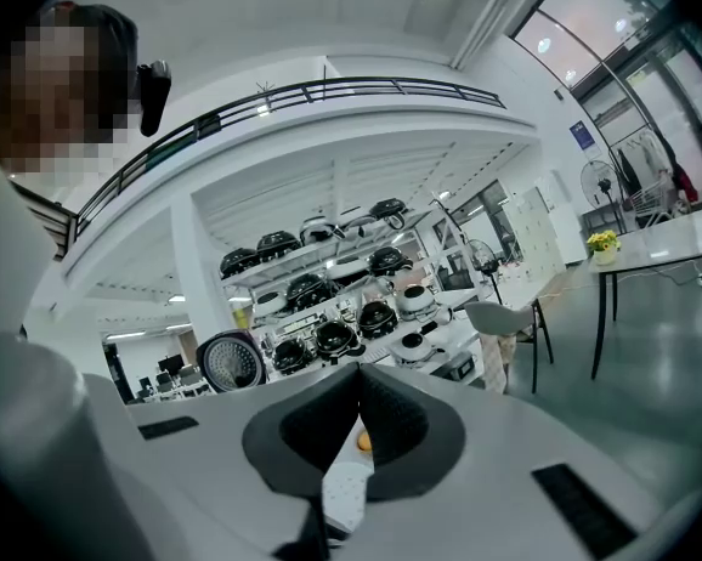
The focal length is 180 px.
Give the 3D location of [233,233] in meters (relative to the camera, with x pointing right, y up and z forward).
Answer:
(-1.828, 0.715, 2.543)

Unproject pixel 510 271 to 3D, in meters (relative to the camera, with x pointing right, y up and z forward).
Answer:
(3.846, 0.201, 3.529)

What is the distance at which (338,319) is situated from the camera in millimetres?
1575

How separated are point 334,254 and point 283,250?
0.737m

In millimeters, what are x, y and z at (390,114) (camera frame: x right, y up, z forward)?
(382, 1685, 1440)

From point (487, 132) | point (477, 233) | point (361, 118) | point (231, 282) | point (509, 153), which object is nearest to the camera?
point (231, 282)

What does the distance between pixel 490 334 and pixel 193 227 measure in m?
2.313

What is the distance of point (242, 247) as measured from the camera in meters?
3.019

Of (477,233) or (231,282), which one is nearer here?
(231,282)

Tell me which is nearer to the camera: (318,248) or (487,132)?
(318,248)

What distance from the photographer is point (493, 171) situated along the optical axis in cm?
336.2

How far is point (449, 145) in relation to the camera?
2.272 meters

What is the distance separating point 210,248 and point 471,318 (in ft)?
6.954

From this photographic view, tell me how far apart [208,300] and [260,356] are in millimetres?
799

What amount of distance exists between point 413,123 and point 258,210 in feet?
7.202

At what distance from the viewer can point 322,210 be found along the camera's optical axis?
10.003 feet

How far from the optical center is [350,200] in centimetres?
305.7

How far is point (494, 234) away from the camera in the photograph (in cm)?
414.8

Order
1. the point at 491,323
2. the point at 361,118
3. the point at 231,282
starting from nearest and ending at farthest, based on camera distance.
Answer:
the point at 491,323 < the point at 231,282 < the point at 361,118

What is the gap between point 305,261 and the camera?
1.731 metres

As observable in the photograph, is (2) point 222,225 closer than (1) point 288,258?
No

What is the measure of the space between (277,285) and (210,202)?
105.0 centimetres

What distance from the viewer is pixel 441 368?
1.586m
